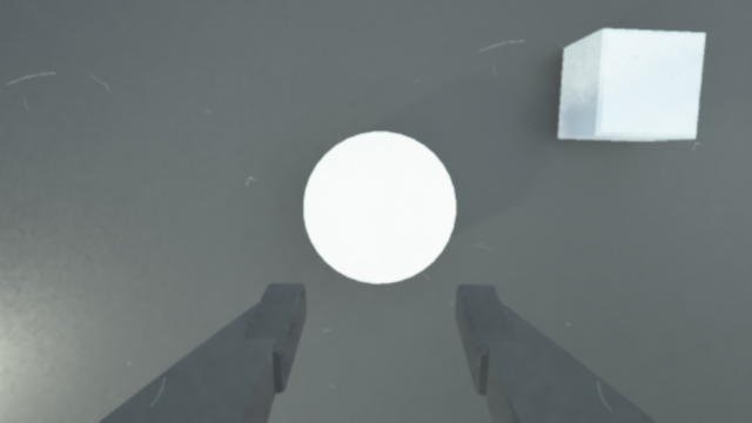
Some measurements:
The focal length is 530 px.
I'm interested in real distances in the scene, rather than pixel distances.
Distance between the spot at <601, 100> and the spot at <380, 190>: 7.0cm
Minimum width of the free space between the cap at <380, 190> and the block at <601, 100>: 4.4cm
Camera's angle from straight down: 7°
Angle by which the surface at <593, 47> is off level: 90°
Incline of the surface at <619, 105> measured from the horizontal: 0°
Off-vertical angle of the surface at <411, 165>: 90°
